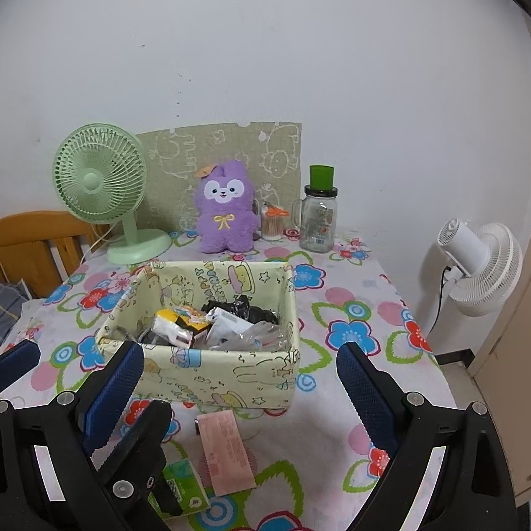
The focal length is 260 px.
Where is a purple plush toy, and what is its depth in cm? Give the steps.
Position in the image: (228, 221)
Edge pixels: (199, 212), (252, 204)
Size in the image = sqrt((252 - 199)**2 + (212 - 204)**2) = 54 px
Real size ~ 11.8 cm
Depth = focal length * real size / size in the image = 260 * 11.8 / 54 = 56.8 cm
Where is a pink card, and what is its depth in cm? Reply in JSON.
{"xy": [226, 456], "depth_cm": 20.2}
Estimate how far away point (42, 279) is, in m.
0.806
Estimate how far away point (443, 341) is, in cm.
90.1
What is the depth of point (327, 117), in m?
0.519
